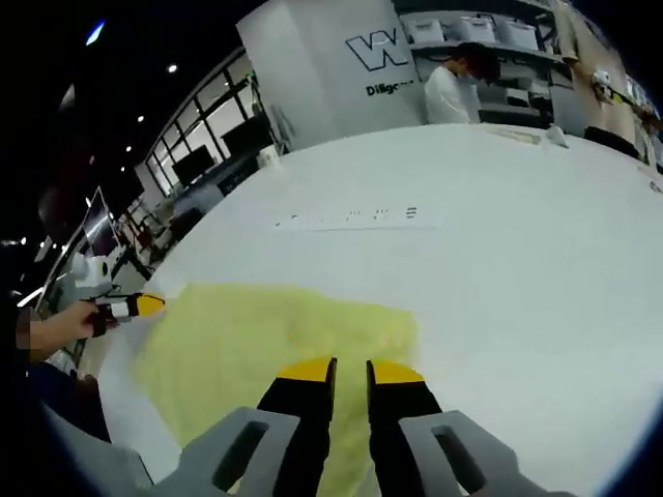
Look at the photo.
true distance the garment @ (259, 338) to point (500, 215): 32.1 cm
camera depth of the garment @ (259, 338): 20.6 cm
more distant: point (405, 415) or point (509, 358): point (509, 358)
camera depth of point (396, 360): 15.1 cm
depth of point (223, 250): 39.1 cm
